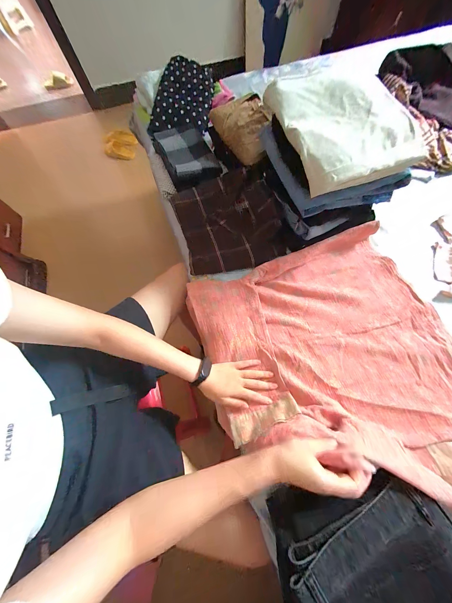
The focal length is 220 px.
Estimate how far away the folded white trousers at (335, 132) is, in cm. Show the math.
Opposite edges: (263, 94), (427, 154)
Actual size ≈ 35.4 cm
Apparent size = √((427 − 263)² + (154 − 94)²) = 175 px
Depth = focal length × actual size ÷ apparent size = 220 × 35.4 ÷ 175 = 44.5 cm
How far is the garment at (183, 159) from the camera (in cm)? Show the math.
Opposite edges: (172, 129), (201, 182)
Actual size ≈ 18.6 cm
Apparent size = √((201 − 172)² + (182 − 129)²) = 60 px
Depth = focal length × actual size ÷ apparent size = 220 × 18.6 ÷ 60 = 68.2 cm
